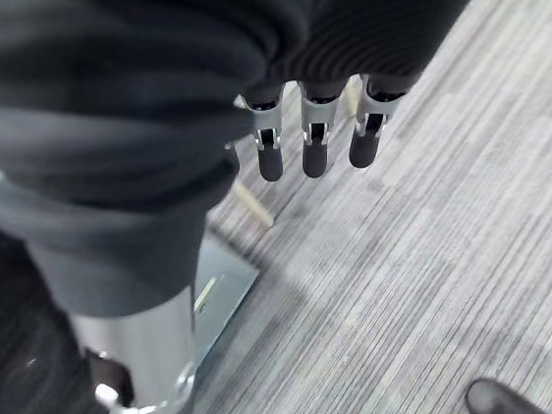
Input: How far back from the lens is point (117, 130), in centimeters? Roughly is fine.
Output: 5 cm
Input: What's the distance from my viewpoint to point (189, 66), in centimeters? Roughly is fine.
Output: 5 cm
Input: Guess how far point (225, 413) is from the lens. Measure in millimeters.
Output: 510 mm
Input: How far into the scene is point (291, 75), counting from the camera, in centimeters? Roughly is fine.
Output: 9 cm
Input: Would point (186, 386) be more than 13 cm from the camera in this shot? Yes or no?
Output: no
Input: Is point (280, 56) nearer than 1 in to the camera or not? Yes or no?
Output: no
